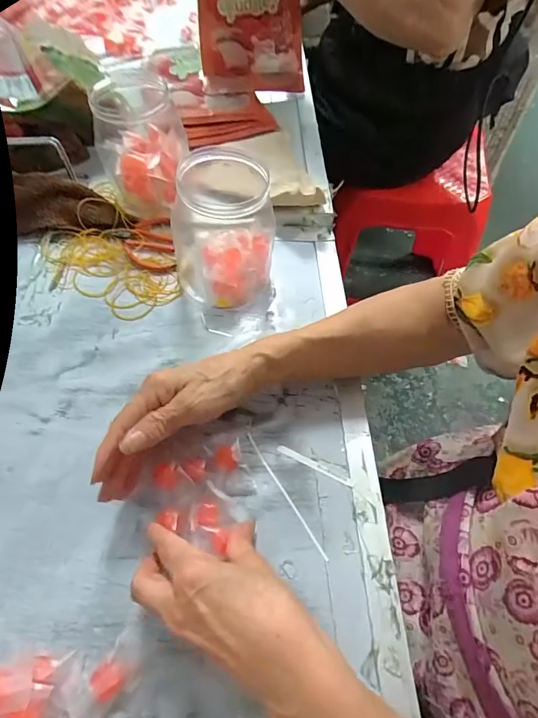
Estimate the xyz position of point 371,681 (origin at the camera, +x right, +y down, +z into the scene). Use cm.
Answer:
(7.2, 22.6, 29.2)

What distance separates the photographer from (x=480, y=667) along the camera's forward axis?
0.291 m

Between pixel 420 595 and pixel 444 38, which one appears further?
pixel 444 38

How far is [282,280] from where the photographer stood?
0.476 metres

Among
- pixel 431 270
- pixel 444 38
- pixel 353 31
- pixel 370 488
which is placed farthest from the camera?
pixel 431 270

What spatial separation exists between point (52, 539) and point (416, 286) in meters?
0.381

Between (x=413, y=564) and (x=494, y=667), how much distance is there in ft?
0.376

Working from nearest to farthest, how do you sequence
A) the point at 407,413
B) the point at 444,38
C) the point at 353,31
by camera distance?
the point at 444,38, the point at 353,31, the point at 407,413

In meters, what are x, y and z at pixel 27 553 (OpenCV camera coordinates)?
(-0.196, 0.158, 0.338)

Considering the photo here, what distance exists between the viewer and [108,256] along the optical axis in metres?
0.478

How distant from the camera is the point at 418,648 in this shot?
1.213 ft

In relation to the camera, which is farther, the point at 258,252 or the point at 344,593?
the point at 258,252

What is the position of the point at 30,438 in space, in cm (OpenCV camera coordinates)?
(-21.7, 7.2, 38.0)

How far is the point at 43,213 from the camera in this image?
48.3cm

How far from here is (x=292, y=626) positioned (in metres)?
0.232

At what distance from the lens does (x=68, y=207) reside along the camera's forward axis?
0.490 metres

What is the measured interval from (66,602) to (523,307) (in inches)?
15.68

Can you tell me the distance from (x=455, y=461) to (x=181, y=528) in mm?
257

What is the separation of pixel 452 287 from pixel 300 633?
0.281 m

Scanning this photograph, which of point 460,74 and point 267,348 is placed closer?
point 267,348

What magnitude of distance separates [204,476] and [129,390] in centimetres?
11.9

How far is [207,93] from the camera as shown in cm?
63.1

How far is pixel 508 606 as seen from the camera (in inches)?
10.98
